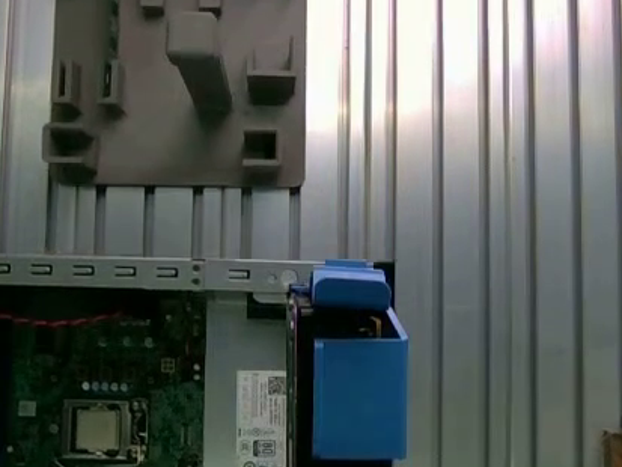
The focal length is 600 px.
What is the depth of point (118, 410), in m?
0.455
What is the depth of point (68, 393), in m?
0.457
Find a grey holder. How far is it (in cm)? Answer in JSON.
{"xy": [178, 42], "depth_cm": 34.9}
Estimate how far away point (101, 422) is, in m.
0.455
